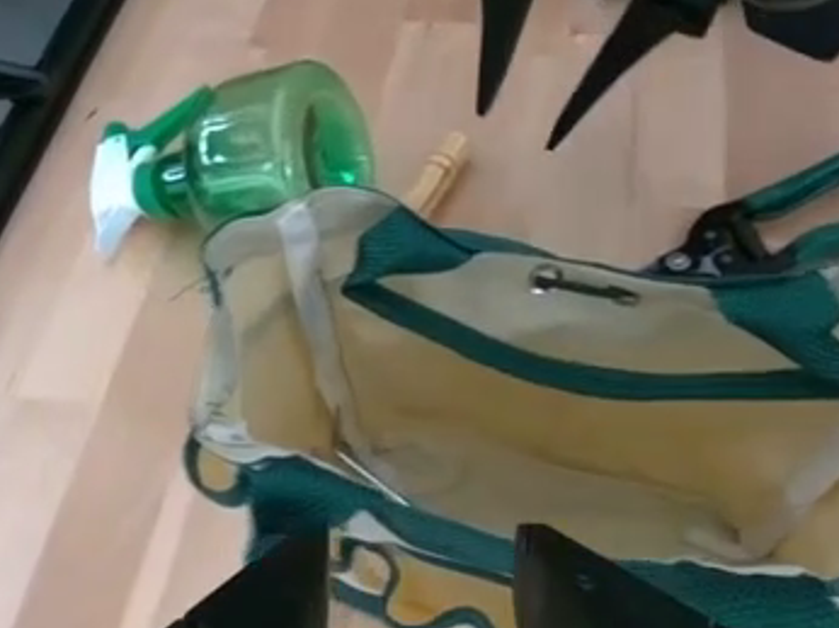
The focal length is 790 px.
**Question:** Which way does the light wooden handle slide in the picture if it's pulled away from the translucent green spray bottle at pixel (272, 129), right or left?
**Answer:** Right.

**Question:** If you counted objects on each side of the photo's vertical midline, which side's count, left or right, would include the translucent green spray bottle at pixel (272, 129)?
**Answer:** Left.

